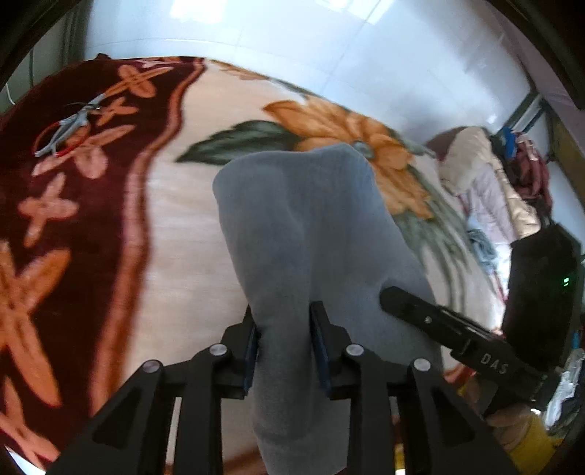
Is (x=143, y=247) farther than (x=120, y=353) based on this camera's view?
Yes

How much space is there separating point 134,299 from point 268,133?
359 mm

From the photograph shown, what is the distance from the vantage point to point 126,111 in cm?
26.7

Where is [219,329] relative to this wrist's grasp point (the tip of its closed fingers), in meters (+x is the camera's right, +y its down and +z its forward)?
(-0.051, 0.028, 0.036)

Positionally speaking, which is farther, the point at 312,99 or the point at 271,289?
the point at 312,99

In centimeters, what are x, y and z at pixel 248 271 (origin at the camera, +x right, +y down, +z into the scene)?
(-1.8, 1.1, 11.2)

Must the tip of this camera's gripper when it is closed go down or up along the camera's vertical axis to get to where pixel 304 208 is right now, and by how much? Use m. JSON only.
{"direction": "up", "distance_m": 0.062}

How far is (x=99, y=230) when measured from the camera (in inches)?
6.44

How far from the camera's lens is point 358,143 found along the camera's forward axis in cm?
50.2

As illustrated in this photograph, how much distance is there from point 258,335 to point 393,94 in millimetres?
947

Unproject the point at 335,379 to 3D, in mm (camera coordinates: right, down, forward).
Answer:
(19, 47, 70)

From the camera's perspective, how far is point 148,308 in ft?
0.494

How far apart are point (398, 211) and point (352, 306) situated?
0.974 ft

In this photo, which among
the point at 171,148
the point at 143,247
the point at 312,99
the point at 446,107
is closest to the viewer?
the point at 143,247

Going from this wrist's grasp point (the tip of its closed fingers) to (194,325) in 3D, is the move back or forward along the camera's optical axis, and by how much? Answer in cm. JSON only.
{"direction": "forward", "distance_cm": 2.9}

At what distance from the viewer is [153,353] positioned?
135 millimetres

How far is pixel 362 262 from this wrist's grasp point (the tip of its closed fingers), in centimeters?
7.8

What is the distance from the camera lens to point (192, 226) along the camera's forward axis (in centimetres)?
20.8

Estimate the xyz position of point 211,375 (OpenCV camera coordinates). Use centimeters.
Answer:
(-2.4, 4.3, 6.5)

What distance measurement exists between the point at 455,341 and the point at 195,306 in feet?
0.594

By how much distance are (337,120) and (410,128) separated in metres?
0.548

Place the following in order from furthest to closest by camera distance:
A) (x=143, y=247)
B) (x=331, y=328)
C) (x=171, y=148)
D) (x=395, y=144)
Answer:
(x=395, y=144) → (x=171, y=148) → (x=143, y=247) → (x=331, y=328)

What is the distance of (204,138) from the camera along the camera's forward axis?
30.2cm

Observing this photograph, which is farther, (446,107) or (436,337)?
(446,107)

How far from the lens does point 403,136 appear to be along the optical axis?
2.082ft

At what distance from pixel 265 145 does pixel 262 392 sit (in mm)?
356

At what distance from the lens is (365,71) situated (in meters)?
0.555
